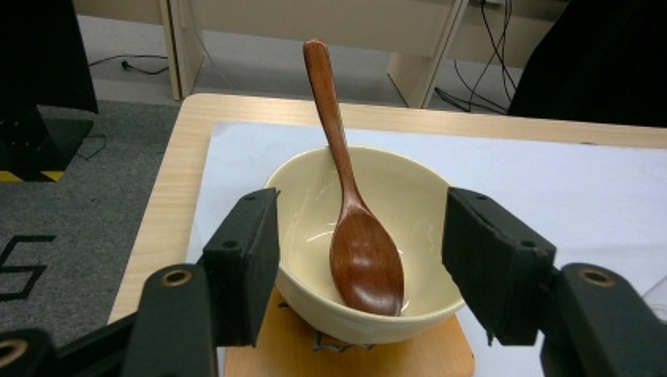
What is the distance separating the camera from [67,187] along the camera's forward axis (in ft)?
3.574

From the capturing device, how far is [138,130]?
1.373m

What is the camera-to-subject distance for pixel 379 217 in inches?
9.40

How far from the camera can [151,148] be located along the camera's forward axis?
1.304 meters

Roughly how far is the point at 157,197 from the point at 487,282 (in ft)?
0.889

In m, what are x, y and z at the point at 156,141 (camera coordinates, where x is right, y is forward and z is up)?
(-0.693, 1.336, 0.183)

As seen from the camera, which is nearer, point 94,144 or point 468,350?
point 468,350

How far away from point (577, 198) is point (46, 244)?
119.1 centimetres

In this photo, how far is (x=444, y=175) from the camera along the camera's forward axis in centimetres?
33.8

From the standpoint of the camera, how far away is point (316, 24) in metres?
1.469

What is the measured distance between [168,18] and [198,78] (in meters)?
0.448

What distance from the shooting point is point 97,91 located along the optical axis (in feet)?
5.042

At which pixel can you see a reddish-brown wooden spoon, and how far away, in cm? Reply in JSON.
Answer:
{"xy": [357, 228], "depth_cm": 20.1}

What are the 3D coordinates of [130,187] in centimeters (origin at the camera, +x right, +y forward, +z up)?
(-67.4, 113.5, 0.3)

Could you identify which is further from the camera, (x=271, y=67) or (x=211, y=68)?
(x=271, y=67)

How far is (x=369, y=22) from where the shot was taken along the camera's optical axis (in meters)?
1.501

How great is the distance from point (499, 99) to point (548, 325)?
2.381m

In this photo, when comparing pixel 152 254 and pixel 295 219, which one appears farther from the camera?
pixel 152 254
